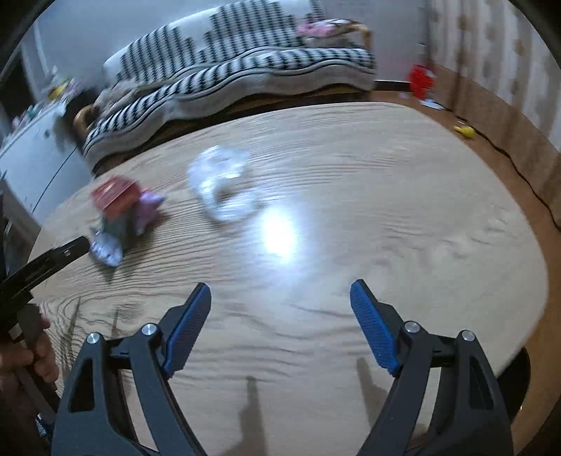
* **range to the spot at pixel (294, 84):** 31 inches.
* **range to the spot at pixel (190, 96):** 30 inches.
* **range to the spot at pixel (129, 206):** 8 inches.
